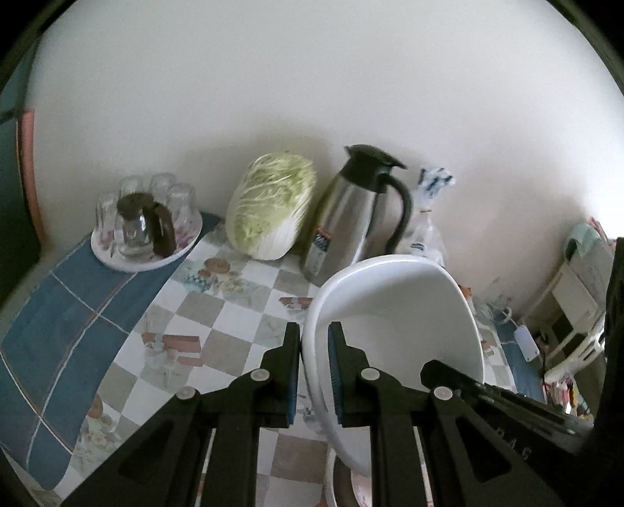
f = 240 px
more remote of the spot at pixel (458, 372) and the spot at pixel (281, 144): the spot at pixel (281, 144)
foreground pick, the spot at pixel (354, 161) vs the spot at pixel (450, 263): the spot at pixel (354, 161)
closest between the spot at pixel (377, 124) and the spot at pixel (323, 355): the spot at pixel (323, 355)
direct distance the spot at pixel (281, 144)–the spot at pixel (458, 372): 49 centimetres
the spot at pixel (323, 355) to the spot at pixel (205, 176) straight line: 52 centimetres
